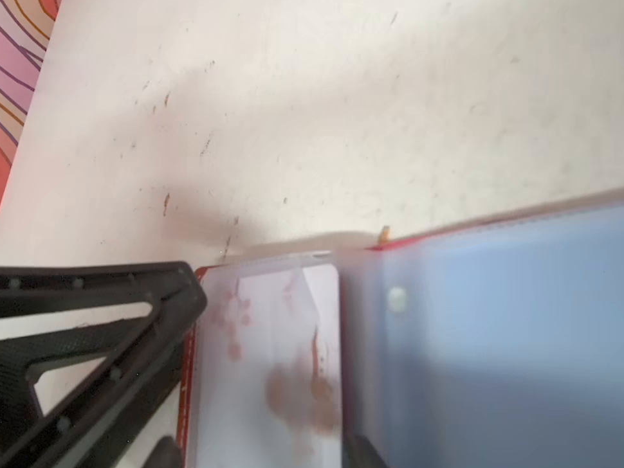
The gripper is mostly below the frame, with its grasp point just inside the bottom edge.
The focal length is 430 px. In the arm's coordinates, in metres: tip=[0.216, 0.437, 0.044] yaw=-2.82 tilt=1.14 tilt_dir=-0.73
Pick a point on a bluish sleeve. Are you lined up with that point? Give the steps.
Bluish sleeve: pixel (600, 362)
Spot straight below the gripper: (319, 453)
Gap right in the image ~ 0.062 m
Gap up in the image ~ 0.016 m
Image right, in the arm's axes = (cos(yaw), sin(yaw)) = (cos(-2.82), sin(-2.82)) = (-0.949, -0.316)
Image up, in the arm's axes = (-sin(yaw), cos(yaw)) = (0.316, -0.949)
Move = gap right * image right + gap up * image up = 0.062 * (-0.949, -0.316) + 0.016 * (0.316, -0.949) = (-0.054, -0.035) m
New position = tip + move = (0.216, 0.437) + (-0.054, -0.035) = (0.162, 0.402) m
Length of the move = sqrt((-0.054)**2 + (-0.035)**2) = 0.064 m
Lined up (within 0.02 m)? 0.064 >= 0.02, so no
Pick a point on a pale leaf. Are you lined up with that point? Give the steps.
Pale leaf: pixel (266, 395)
Spot straight below the gripper: (319, 453)
Gap right in the image ~ -0.016 m
Gap up in the image ~ 0.014 m
Image right, in the arm's axes = (cos(yaw), sin(yaw)) = (cos(-2.82), sin(-2.82)) = (-0.949, -0.316)
Image up, in the arm's axes = (-sin(yaw), cos(yaw)) = (0.316, -0.949)
Move = gap right * image right + gap up * image up = -0.016 * (-0.949, -0.316) + 0.014 * (0.316, -0.949) = (0.020, -0.008) m
New position = tip + move = (0.216, 0.437) + (0.020, -0.008) = (0.236, 0.429) m
Length of the move = sqrt(0.020**2 + (-0.008)**2) = 0.022 m
Lined up (within 0.02 m)? 0.022 >= 0.02, so no
